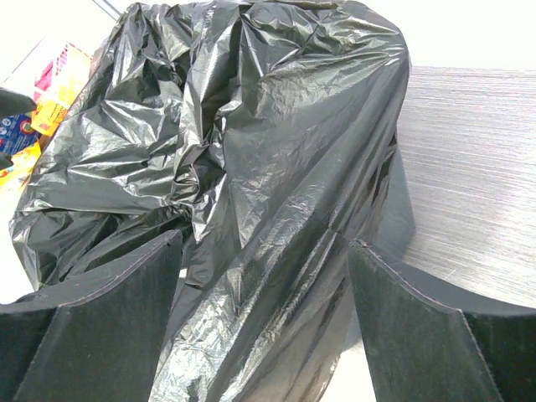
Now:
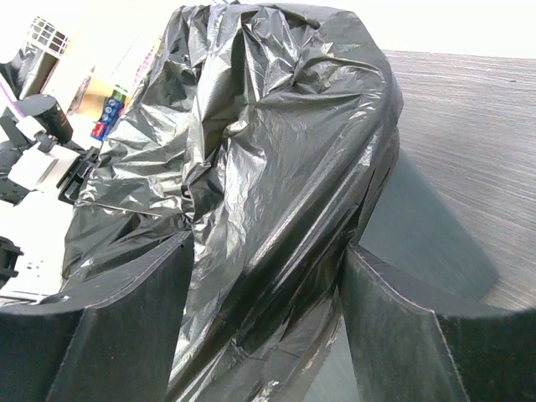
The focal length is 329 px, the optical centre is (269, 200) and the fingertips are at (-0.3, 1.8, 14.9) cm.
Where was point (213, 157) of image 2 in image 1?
[208, 138]
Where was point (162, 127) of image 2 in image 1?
[129, 125]
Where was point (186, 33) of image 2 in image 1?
[151, 30]
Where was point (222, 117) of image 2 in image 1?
[218, 98]
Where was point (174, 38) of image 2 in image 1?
[142, 33]
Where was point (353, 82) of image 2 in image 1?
[375, 43]
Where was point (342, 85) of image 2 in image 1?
[363, 47]
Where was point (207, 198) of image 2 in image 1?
[209, 174]
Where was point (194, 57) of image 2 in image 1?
[172, 52]
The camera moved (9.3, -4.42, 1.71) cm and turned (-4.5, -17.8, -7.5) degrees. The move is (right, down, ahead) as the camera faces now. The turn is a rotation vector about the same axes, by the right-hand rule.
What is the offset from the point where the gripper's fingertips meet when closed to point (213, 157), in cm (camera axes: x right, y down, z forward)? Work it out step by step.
In image 1: (208, 138)
Lens distortion: small
With the camera's turn undone = (208, 138) rotated by (4.5, 17.8, 7.5) degrees = (321, 110)
Parallax in x = 321 - 213 = 108 px
Pixels from centre = 321 - 269 = 52 px
Depth = (focal length * move right - pixels from centre * move ahead) / parallax = (329 * 9.3 - 52 * 1.71) / 108 = (3059.7 - 88.92) / 108 = 2970.78 / 108 = 27.5 cm
Right of the camera = (x - centre x) * depth / focal length = (213 - 269) * 27.5 / 329 = -4.7 cm
Down from the camera = (y - centre y) * depth / focal length = (157 - 200) * 27.5 / 329 = -3.6 cm
From the fingertips = (right, down, depth) - fingertips = (-4.7, -3.6, 27.5) - (-0.3, 1.8, 14.9) = (-4.4, -5.4, 12.6) cm
Is that point where the fingertips would close? no
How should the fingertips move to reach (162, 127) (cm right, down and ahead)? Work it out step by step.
In image 1: (129, 125)
Lens distortion: small
With the camera's turn undone = (129, 125) rotated by (4.5, 17.8, 7.5) degrees = (249, 93)
Parallax in x = 249 - 162 = 87 px
Pixels from centre = 249 - 269 = -20 px
Depth = (focal length * move right - pixels from centre * move ahead) / parallax = (329 * 9.3 - (-20) * 1.71) / 87 = (3059.7 - (-34.2)) / 87 = 3093.9 / 87 = 35.6 cm
Right of the camera = (x - centre x) * depth / focal length = (162 - 269) * 35.6 / 329 = -11.6 cm
Down from the camera = (y - centre y) * depth / focal length = (127 - 200) * 35.6 / 329 = -7.9 cm
From the fingertips = (right, down, depth) - fingertips = (-11.6, -7.9, 35.6) - (-0.3, 1.8, 14.9) = (-11.3, -9.7, 20.7) cm
Is that point where the fingertips would close? no
